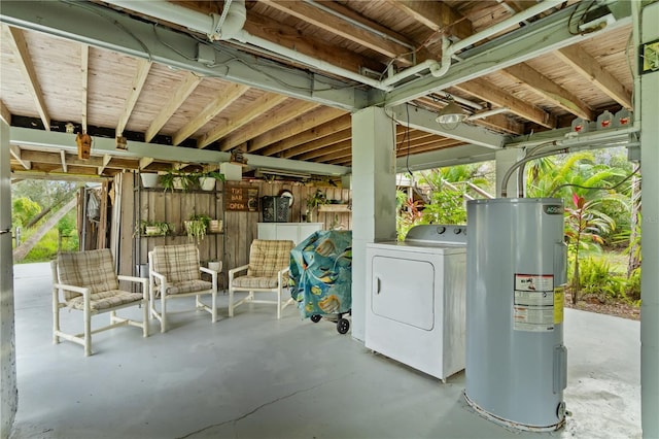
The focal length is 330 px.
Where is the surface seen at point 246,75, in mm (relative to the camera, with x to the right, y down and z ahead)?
(-720, -1247, 2850)

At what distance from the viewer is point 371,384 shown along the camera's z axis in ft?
8.71

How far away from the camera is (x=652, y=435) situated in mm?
1665

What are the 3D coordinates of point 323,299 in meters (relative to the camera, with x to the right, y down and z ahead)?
(-0.07, 0.92, 3.78)

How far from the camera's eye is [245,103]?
13.7 feet

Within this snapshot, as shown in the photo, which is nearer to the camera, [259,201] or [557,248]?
[557,248]

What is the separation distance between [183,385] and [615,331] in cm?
484

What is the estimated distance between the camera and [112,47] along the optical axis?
2.31 metres

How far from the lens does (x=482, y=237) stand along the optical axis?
228 centimetres

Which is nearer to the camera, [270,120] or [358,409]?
[358,409]

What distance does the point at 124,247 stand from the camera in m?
5.46

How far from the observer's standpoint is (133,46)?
92.8 inches

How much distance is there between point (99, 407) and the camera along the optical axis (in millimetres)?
2305

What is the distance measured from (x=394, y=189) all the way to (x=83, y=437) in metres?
3.18

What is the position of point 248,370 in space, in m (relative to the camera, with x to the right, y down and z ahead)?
(-0.71, 1.32, 2.88)

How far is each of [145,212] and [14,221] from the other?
9.52m

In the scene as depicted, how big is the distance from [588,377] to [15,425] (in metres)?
4.30

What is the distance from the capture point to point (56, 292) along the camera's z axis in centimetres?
341

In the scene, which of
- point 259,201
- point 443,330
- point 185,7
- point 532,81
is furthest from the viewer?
point 259,201

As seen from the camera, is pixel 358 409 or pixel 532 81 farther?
pixel 532 81

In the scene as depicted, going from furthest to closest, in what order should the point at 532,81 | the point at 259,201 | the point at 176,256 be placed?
the point at 259,201 → the point at 176,256 → the point at 532,81

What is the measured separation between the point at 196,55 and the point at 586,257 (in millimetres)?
6799

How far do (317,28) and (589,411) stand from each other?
11.3 feet
